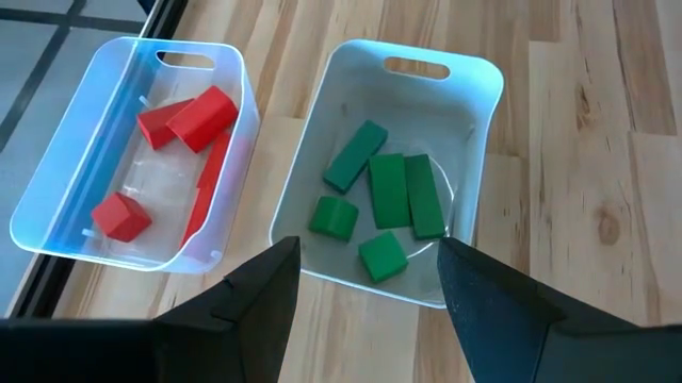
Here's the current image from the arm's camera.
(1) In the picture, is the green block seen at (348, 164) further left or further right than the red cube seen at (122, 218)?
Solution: Right
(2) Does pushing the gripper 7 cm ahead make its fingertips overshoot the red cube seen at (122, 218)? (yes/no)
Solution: No
